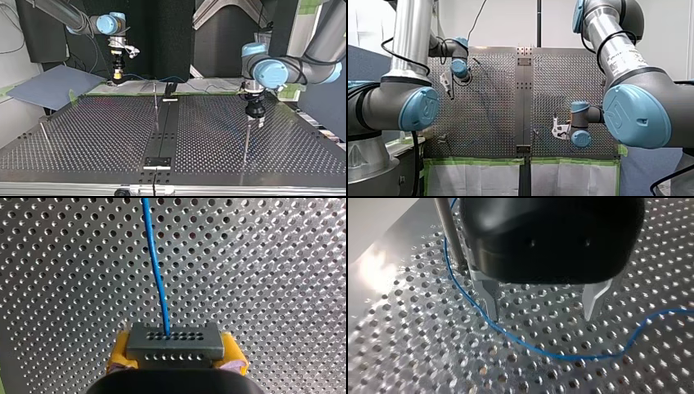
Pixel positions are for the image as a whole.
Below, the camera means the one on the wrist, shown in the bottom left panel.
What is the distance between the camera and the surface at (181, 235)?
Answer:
Approx. 34.4 cm
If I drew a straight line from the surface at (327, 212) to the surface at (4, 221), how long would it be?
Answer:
Approx. 39.4 cm
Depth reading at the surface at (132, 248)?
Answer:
Approx. 35.8 cm
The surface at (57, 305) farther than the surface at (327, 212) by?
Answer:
Approx. 6.5 cm
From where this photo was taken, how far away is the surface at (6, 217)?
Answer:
Approx. 33.1 cm
